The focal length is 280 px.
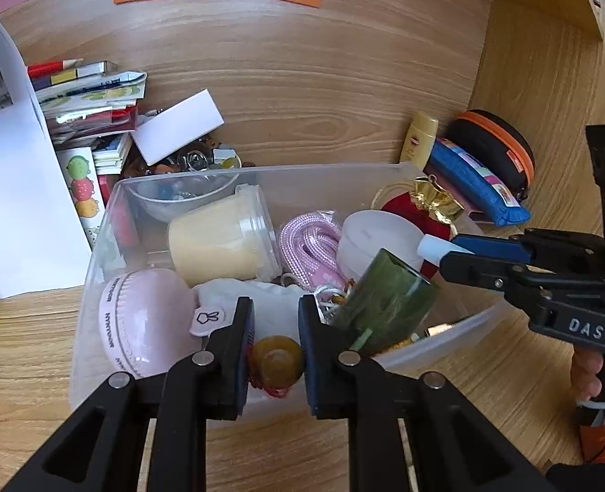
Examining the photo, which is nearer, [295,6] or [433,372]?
[433,372]

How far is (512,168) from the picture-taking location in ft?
0.983

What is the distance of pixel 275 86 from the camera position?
269 mm

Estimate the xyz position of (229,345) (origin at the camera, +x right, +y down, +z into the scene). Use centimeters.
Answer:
(-2.4, 3.4, 8.8)

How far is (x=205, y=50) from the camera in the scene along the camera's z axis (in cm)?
21.1

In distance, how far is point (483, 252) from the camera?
0.520ft

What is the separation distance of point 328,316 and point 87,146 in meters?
0.190

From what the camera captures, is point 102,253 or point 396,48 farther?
point 396,48

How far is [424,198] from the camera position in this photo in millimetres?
202

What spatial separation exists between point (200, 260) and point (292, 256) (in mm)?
67

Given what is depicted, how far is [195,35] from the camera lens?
196 mm

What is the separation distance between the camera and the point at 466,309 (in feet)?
0.671

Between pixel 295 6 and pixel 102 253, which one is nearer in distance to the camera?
pixel 102 253

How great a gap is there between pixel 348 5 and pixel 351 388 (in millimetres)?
347

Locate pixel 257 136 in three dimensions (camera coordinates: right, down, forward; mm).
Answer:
(-50, -125, 301)

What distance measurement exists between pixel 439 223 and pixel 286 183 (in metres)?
0.124

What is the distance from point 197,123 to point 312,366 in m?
0.196

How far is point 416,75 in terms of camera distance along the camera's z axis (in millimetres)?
324

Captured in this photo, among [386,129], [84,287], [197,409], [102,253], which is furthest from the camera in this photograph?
[386,129]

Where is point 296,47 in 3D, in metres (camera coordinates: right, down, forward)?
(-0.002, -0.212, 0.245)

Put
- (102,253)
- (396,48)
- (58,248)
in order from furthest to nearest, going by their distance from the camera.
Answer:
(396,48), (58,248), (102,253)

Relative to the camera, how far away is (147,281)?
0.385ft

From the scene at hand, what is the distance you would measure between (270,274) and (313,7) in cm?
27.4
